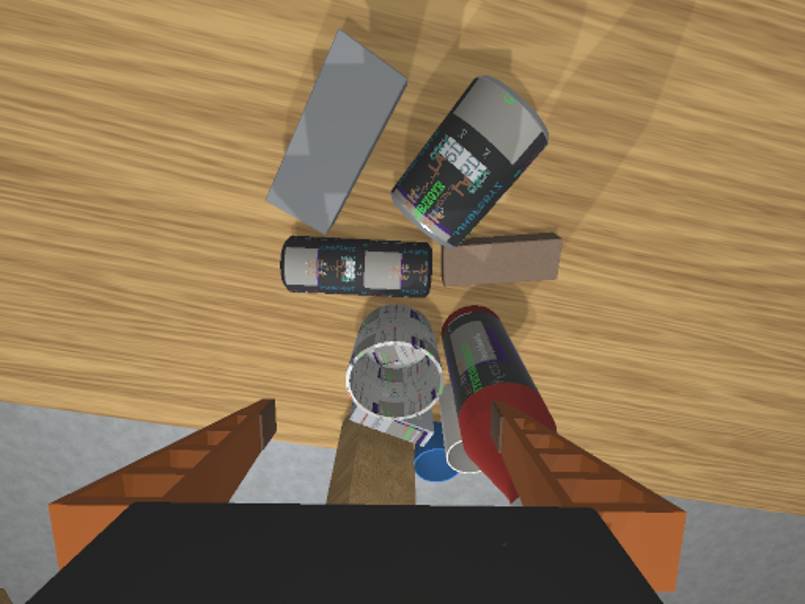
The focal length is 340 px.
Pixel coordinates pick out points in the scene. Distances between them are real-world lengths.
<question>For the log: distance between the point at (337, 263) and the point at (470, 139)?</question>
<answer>14 cm.</answer>
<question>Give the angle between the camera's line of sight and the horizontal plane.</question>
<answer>64°.</answer>
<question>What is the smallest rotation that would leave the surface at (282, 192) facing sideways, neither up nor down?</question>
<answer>90°.</answer>
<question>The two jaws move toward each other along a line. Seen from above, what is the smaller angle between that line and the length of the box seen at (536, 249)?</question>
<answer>4°.</answer>
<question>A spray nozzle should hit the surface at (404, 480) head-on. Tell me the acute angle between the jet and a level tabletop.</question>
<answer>0°.</answer>
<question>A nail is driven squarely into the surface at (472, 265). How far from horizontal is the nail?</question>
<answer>90°.</answer>
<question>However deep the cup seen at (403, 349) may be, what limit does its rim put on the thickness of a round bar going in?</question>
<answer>8 cm.</answer>
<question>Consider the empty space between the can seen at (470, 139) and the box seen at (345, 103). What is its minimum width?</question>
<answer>3 cm.</answer>
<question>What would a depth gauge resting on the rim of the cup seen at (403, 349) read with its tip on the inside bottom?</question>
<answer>7 cm.</answer>
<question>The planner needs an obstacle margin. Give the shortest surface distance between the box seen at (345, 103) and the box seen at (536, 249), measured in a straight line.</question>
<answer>10 cm.</answer>
